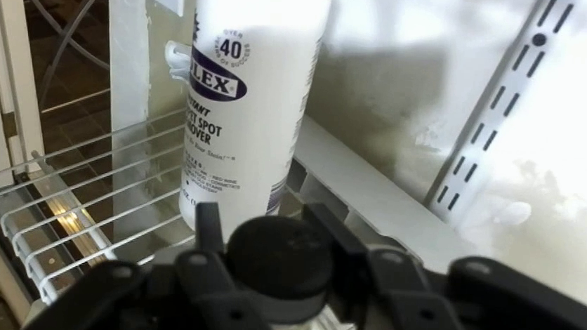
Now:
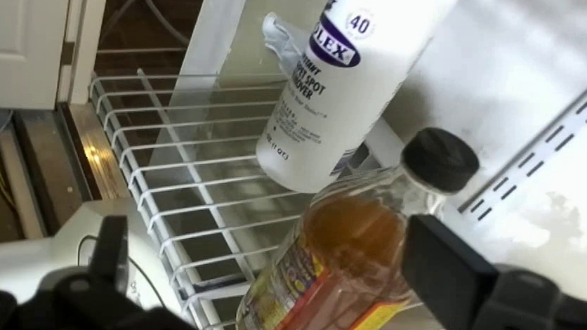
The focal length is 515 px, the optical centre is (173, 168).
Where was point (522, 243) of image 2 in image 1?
[504, 222]
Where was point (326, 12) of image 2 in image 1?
[194, 43]
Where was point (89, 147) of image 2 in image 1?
[59, 210]
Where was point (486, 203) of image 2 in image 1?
[451, 189]
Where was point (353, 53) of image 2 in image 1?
[236, 82]
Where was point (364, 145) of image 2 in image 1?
[298, 166]
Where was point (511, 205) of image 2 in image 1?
[478, 184]
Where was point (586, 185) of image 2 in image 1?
[552, 144]
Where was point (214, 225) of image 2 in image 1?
hidden
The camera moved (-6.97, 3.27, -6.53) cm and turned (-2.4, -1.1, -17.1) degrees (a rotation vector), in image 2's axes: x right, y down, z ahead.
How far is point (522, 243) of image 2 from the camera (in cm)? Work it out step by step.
Match in image 1: (504, 222)
Lens distortion: small
Without the rotation = (504, 222) rotated by (2.4, 1.1, 17.1) degrees = (488, 298)
Parallax in y = 298 - 243 = 55 px
Pixels from centre = 298 - 168 = 130 px
Depth = (focal length · move down - pixels from centre · move ahead) / parallax = (515 · 3.27 - 130 · (-6.53)) / 55 = (1684.05 - (-848.9)) / 55 = 2532.95 / 55 = 46.1 cm
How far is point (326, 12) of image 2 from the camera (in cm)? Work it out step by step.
Match in image 1: (194, 43)
Lens distortion: small
Without the rotation = (194, 43) rotated by (2.4, 1.1, 17.1) degrees = (244, 33)
Parallax in x = 244 - 326 = -82 px
Pixels from centre = 244 - 173 = 71 px
Depth = (focal length · move right - pixels from centre · move ahead) / parallax = (515 · (-6.97) - 71 · (-6.53)) / (-82) = (-3589.55 - (-463.63)) / (-82) = -3125.92 / (-82) = 38.1 cm
